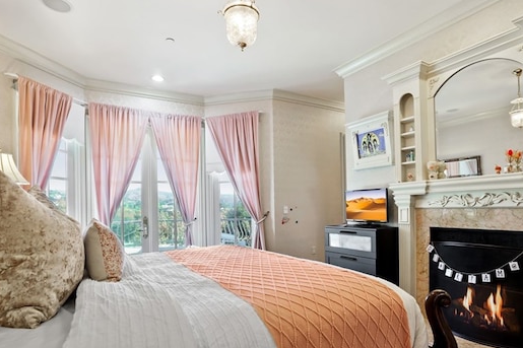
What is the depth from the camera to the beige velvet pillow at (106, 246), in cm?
145.5
